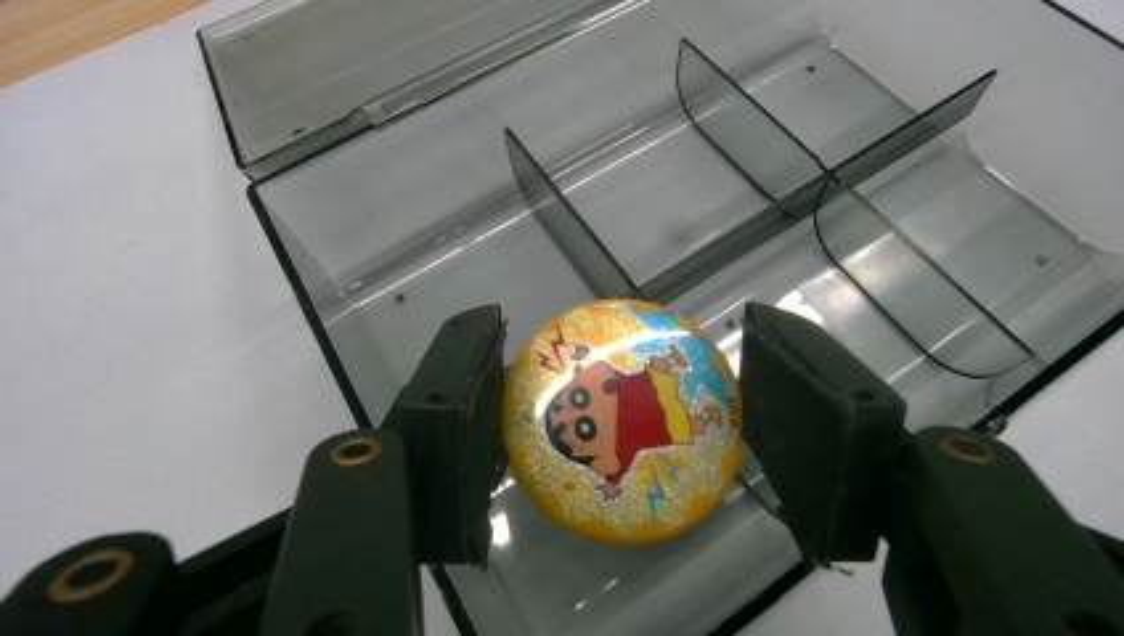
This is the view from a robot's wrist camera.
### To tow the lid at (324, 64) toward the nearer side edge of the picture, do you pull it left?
yes

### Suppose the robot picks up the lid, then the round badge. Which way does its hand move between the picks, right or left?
right

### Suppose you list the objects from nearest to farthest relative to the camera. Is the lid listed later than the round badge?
yes

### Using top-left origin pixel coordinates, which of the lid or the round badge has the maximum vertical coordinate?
the round badge

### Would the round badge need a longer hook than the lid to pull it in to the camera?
no

